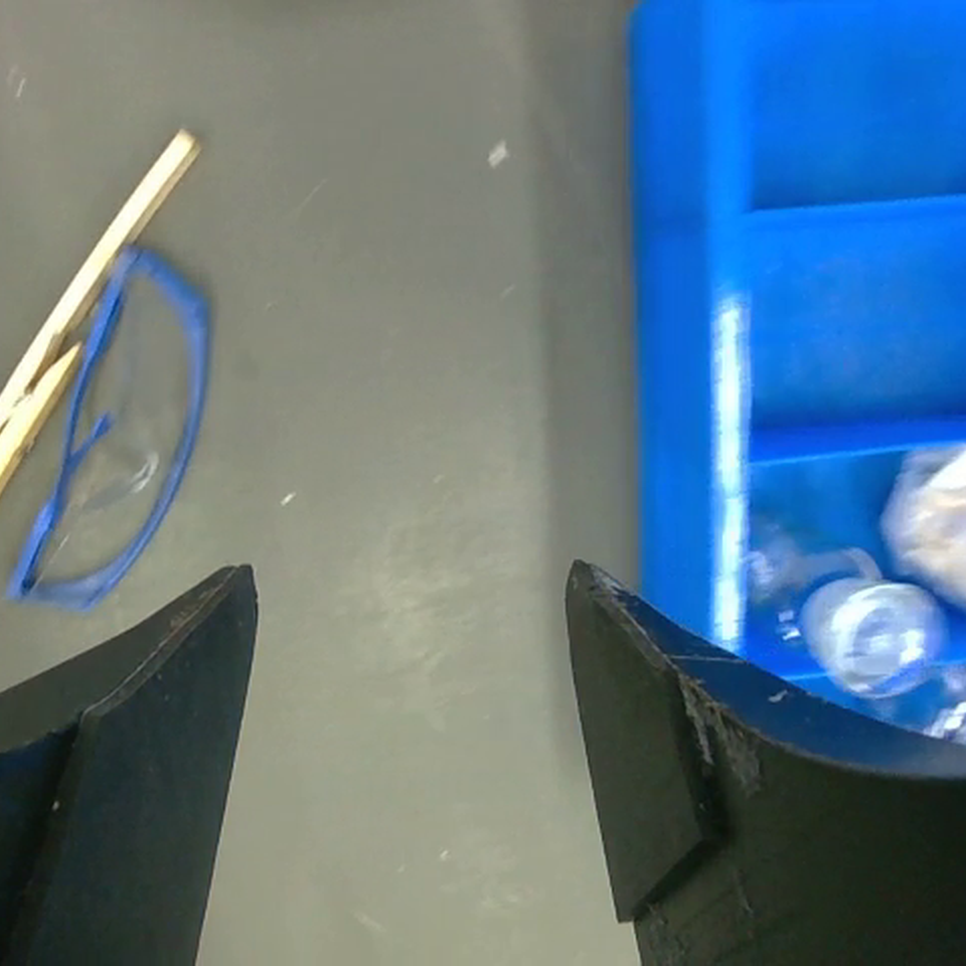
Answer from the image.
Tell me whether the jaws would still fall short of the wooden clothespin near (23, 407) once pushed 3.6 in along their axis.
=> Yes
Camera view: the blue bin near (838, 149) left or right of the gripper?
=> right
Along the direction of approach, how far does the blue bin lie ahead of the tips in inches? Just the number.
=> 8.5
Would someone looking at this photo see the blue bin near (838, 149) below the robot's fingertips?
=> No
